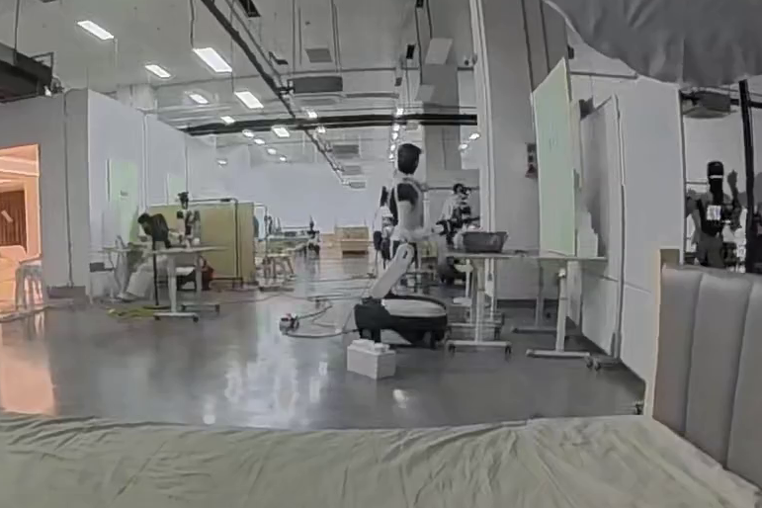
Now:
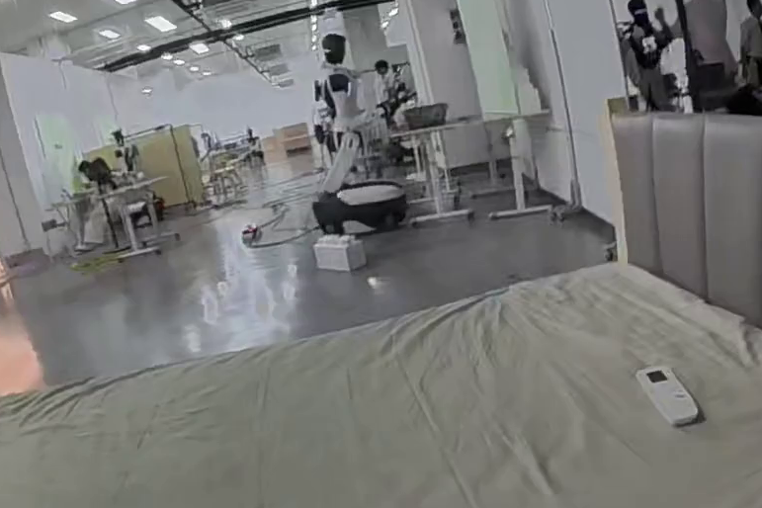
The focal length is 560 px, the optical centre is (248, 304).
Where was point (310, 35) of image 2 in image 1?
[389, 142]
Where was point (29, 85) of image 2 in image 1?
[110, 128]
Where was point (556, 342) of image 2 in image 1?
[563, 482]
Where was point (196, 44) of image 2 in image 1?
[278, 128]
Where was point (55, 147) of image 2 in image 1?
[121, 194]
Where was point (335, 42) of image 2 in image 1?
[411, 152]
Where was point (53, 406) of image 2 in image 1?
[49, 434]
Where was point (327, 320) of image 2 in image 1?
[343, 420]
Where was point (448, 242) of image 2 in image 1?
[480, 370]
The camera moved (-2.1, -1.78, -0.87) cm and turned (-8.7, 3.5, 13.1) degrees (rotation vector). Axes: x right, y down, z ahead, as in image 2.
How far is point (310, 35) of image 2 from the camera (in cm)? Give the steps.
Same point in image 1: (389, 142)
Lens distortion: too large to triangulate
Depth by eye ~ 733.5 cm
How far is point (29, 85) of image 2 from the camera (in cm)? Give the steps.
Same point in image 1: (110, 128)
Lens distortion: too large to triangulate
Depth by eye ~ 730.7 cm
